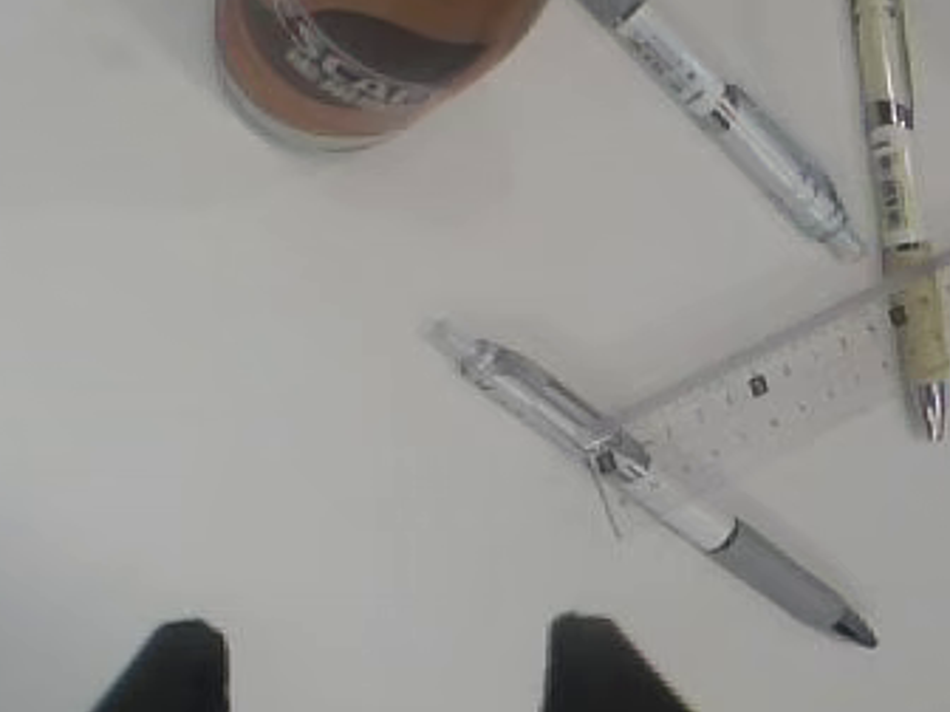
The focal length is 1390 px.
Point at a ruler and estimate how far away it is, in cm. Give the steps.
Location: (824, 371)
Opposite edges: (820, 314), (867, 407)
Size in pixels = sqrt((867 - 820)^2 + (407 - 314)^2) = 104 px
True size ≈ 3.0 cm
Depth = focal length * true size / size in pixels = 1390 * 3.0 / 104 = 40.1 cm
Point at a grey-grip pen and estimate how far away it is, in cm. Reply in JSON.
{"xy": [722, 111], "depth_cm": 38.0}
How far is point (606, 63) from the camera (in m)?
0.377
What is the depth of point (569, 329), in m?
0.365
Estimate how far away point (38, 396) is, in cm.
31.8
